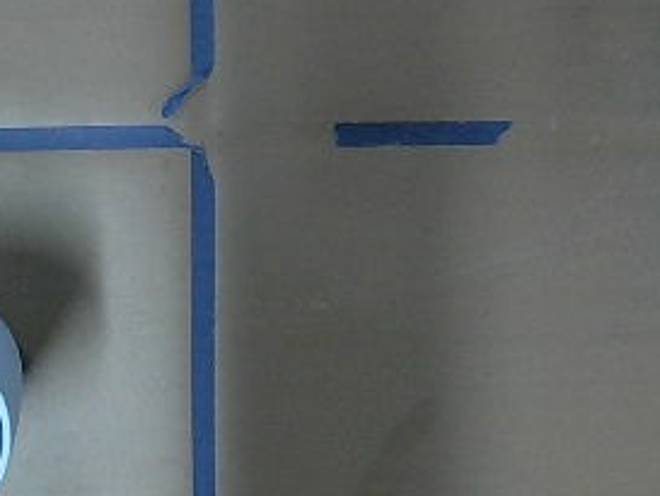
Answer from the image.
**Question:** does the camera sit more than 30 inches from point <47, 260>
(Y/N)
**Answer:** N

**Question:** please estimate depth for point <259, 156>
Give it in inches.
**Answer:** approximately 18.7 inches

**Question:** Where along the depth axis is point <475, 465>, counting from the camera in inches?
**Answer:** approximately 20.1 inches

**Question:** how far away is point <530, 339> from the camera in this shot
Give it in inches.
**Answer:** approximately 19.8 inches

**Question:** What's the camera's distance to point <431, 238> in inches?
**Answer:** approximately 19.3 inches

